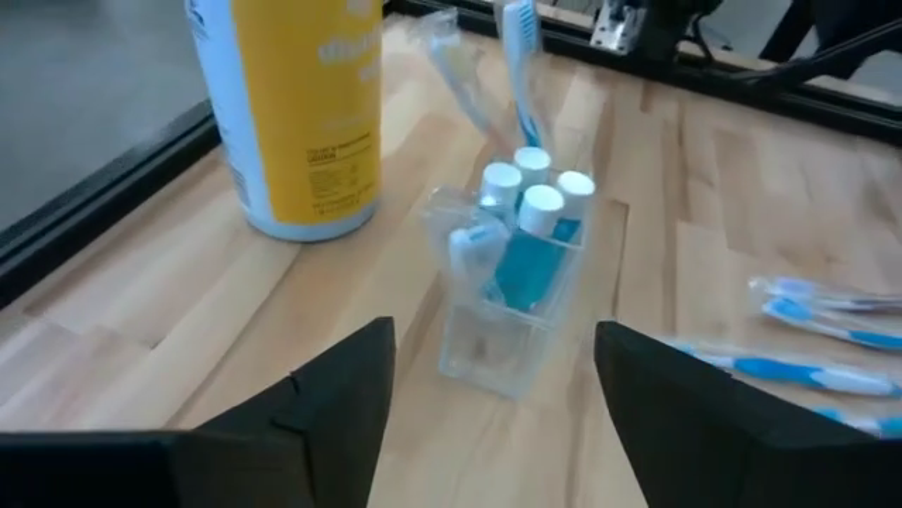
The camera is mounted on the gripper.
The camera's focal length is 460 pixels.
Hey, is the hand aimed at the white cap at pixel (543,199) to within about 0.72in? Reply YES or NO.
NO.
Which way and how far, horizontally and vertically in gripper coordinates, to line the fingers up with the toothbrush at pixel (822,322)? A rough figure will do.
Right by 27cm, down by 11cm.
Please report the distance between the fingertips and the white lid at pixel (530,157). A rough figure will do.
19cm.
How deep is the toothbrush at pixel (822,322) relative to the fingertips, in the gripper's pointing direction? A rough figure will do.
21cm.
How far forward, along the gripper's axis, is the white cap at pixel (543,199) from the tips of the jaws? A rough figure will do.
15cm.
